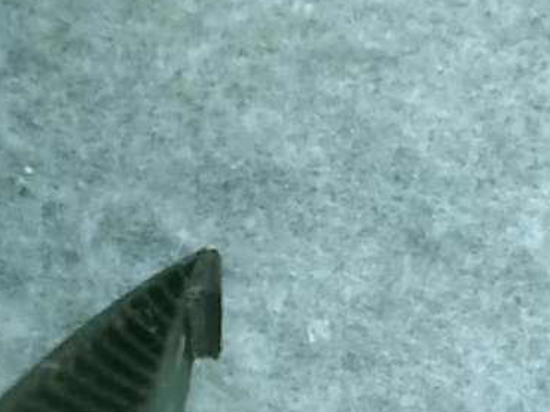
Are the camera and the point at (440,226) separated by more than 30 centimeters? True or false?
False
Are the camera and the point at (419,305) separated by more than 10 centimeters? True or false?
True
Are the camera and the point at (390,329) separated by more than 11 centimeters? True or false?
True
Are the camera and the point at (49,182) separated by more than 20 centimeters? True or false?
False
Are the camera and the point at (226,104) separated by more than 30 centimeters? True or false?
False
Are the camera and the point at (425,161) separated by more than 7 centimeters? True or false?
True
